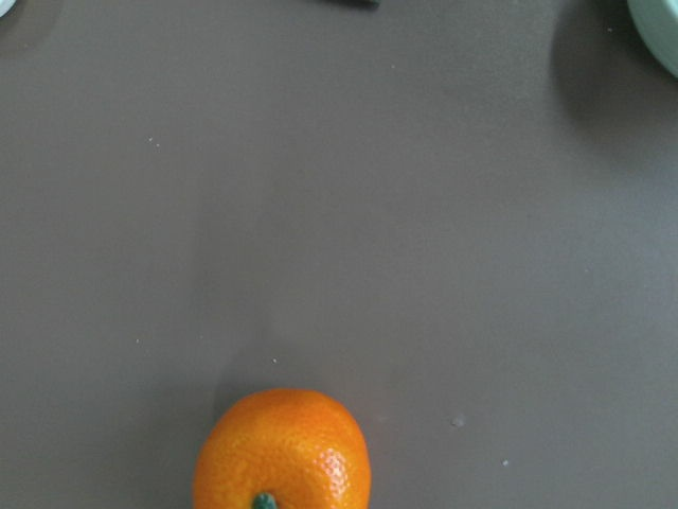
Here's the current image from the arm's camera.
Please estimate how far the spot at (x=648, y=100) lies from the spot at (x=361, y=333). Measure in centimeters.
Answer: ~17.4 centimeters
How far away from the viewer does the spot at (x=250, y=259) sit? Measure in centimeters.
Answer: ~24.3 centimeters
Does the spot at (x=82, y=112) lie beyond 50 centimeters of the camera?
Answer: no
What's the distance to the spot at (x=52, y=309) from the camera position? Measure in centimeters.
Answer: ~25.1 centimeters
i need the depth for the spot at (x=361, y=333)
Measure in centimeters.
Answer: ~23.6 centimeters
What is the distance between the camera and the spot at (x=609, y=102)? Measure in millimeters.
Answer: ~231 millimeters
